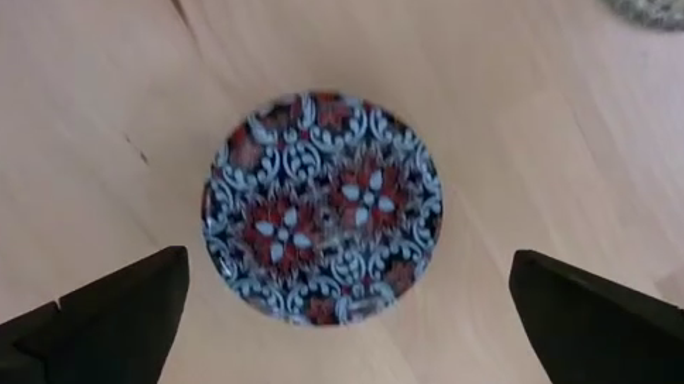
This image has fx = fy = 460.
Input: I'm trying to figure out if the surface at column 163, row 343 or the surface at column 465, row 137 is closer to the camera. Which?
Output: surface at column 163, row 343
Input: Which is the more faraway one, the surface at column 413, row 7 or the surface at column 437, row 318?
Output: surface at column 437, row 318
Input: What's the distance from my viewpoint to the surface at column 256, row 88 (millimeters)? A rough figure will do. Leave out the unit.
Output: 146
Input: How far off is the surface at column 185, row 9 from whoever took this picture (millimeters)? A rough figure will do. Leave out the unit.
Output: 138
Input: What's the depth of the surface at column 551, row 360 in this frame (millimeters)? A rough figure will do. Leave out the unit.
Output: 95
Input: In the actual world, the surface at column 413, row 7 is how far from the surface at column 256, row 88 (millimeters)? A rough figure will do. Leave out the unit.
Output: 57
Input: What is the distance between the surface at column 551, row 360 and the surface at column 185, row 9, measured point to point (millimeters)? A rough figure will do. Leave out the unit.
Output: 136
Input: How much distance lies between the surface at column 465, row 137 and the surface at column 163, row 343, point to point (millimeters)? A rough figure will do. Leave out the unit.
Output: 116
